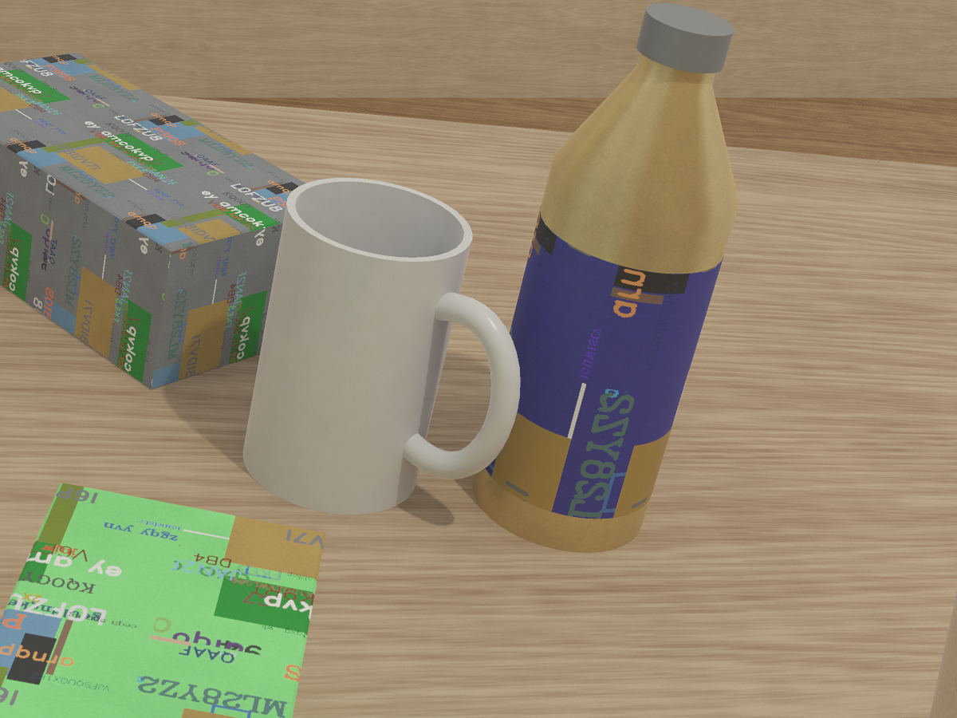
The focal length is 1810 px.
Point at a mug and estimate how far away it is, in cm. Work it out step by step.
Pixel: (368, 349)
Opposite edges: (365, 513), (421, 193)
Apparent span = sqrt((421 - 365)^2 + (513 - 193)^2) = 325 px
Actual span: about 11.7 cm
Distance = focal length * actual span / apparent span = 1810 * 11.7 / 325 = 65.2 cm
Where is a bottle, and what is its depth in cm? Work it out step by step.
Pixel: (617, 294)
Opposite edges: (528, 254), (709, 299)
Apparent span = sqrt((709 - 528)^2 + (299 - 254)^2) = 187 px
Actual span: about 6.5 cm
Distance = focal length * actual span / apparent span = 1810 * 6.5 / 187 = 62.9 cm
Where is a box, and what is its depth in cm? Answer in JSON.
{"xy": [134, 221], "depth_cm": 68.1}
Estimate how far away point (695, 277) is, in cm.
61.3
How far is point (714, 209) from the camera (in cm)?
60.5
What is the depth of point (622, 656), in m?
0.61
